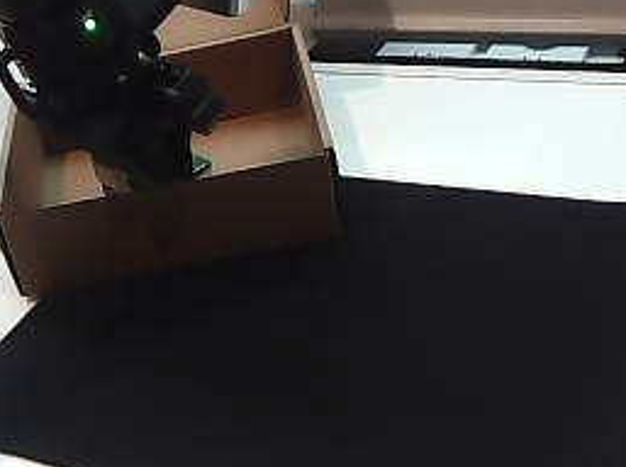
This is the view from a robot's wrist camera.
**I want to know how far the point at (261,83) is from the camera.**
Close to 81 centimeters.

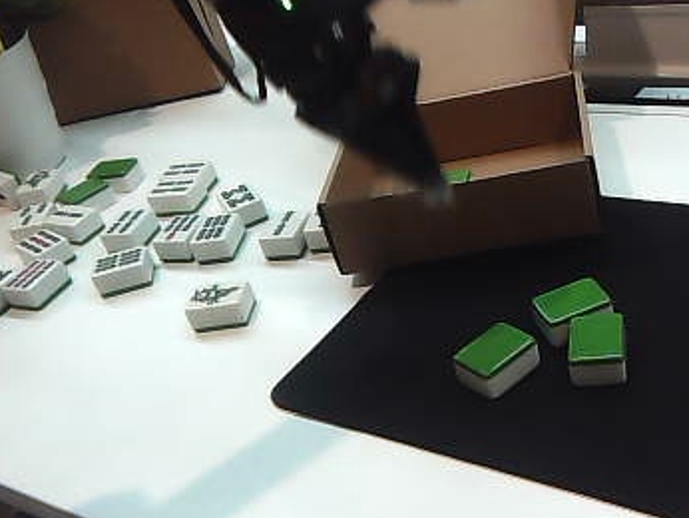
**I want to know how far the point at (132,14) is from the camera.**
Close to 109 centimeters.

